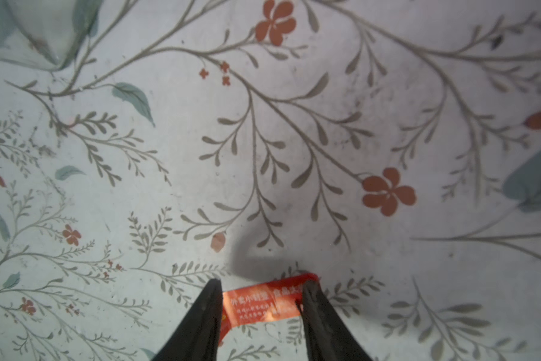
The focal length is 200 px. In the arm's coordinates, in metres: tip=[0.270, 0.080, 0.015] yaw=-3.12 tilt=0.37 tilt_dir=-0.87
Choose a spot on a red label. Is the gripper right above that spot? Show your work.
Red label: at (262, 306)
Going straight down, the gripper lands at: (267, 280)
Gap right in the image ≈ -0.002 m
Gap up in the image ≈ -0.015 m
Image right, in the arm's axes = (cos(yaw), sin(yaw)) = (cos(-3.12), sin(-3.12)) = (-1.000, -0.022)
Image up, in the arm's axes = (-sin(yaw), cos(yaw)) = (0.022, -1.000)
Move = gap right · image right + gap up · image up = -0.002 · (-1.000, -0.022) + (-0.015) · (0.022, -1.000) = (0.002, 0.015) m
Goal = tip + move = (0.270, 0.080) + (0.002, 0.015) = (0.272, 0.095) m
Distance to move = √(0.002² + 0.015²) = 0.015 m
Lined up (within 0.02 m)? 0.015 < 0.02, so yes
